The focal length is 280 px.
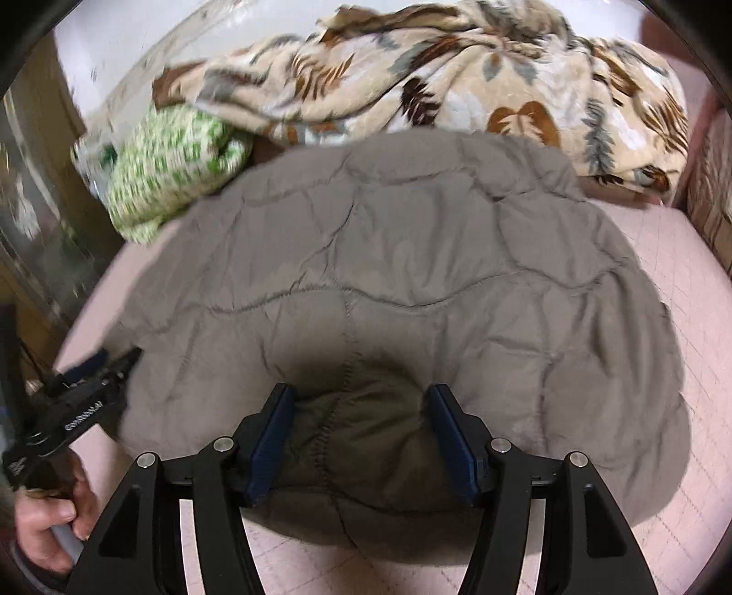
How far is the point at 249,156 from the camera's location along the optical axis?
437 mm

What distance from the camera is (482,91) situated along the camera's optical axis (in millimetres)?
268

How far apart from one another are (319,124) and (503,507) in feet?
1.460

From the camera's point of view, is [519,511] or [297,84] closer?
[519,511]

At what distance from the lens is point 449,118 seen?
304 mm

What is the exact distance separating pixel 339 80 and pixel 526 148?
0.332 m

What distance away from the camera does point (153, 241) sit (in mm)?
508

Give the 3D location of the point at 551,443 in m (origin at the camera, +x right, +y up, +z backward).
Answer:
(0.078, -0.052, -0.087)

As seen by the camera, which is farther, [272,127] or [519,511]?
[272,127]

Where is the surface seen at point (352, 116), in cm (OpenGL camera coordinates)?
(-1.2, 28.7, -33.0)

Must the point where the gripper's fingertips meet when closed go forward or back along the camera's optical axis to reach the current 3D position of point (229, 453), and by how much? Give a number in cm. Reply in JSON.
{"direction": "back", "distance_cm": 6.3}

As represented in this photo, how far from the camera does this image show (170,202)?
45.5cm

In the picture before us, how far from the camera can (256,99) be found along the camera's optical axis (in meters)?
0.314

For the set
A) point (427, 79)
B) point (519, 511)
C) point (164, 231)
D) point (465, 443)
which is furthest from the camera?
point (164, 231)

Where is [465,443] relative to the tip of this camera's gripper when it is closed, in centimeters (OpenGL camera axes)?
(2.9, 0.0, 5.7)

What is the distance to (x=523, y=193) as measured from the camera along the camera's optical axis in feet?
0.528

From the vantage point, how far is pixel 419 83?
0.288 meters

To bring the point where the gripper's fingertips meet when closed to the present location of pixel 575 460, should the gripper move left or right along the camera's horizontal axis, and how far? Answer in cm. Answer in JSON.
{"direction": "right", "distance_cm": 6.0}

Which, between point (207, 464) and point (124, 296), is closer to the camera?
point (207, 464)

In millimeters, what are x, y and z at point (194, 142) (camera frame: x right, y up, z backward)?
(-270, 281, -332)

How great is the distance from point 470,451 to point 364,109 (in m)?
0.422

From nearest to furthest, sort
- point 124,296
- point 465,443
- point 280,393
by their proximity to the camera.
1. point 465,443
2. point 280,393
3. point 124,296

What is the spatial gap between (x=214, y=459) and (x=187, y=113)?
55.0 cm

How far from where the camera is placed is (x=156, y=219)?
0.512 meters

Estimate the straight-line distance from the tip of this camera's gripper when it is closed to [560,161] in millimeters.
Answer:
247

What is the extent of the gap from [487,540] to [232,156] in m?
0.528

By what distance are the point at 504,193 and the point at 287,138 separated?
32.8 centimetres
